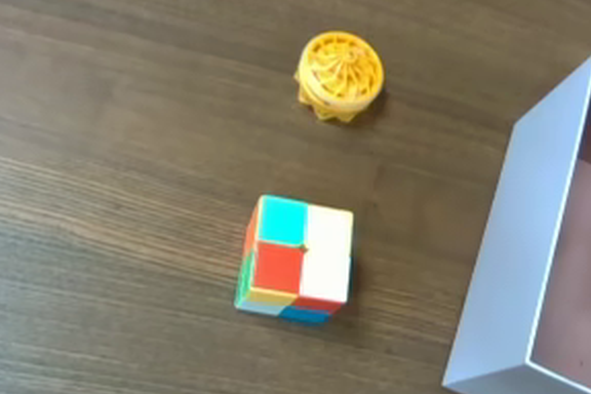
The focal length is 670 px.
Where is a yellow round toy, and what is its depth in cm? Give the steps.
Position in the image: (341, 72)
Edge pixels: (318, 118), (359, 38)
Size in pixels = √((359 − 318)² + (118 − 38)²) = 90 px
Real size ≈ 5.6 cm
Distance = focal length × real size ÷ size in pixels = 670 × 5.6 ÷ 90 = 41.7 cm
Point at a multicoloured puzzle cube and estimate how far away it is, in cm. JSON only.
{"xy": [296, 259], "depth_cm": 33.1}
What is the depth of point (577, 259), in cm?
43.9
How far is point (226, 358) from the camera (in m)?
0.36
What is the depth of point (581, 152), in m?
0.45
